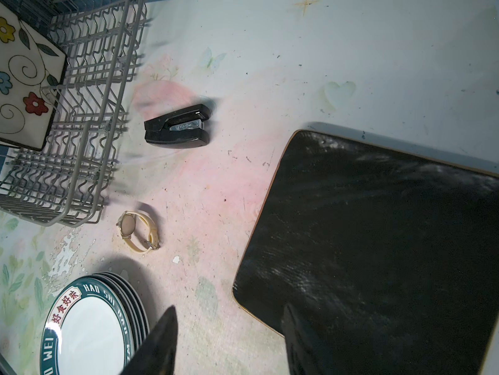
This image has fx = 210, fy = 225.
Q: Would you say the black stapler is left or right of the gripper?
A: Left
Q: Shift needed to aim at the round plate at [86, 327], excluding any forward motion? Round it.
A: Left by 8 in, down by 8 in
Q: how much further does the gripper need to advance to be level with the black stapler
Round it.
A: 10 in
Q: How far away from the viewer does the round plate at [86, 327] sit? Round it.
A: 12 in
